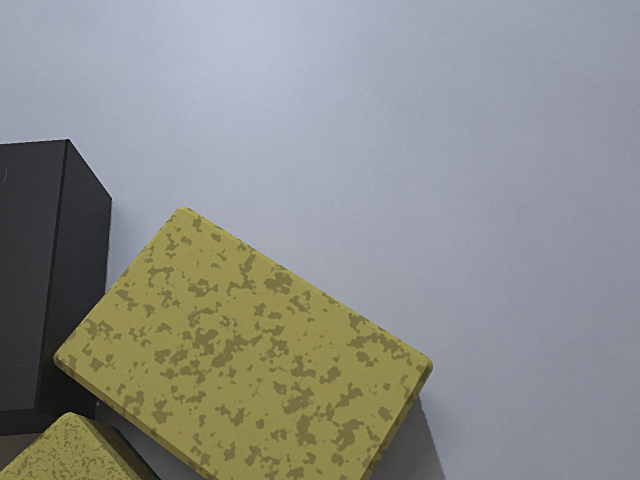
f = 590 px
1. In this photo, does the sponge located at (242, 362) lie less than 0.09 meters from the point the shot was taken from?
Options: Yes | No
No
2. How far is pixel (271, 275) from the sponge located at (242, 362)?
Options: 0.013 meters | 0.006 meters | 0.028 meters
0.028 meters
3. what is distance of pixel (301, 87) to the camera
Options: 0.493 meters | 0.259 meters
0.259 meters
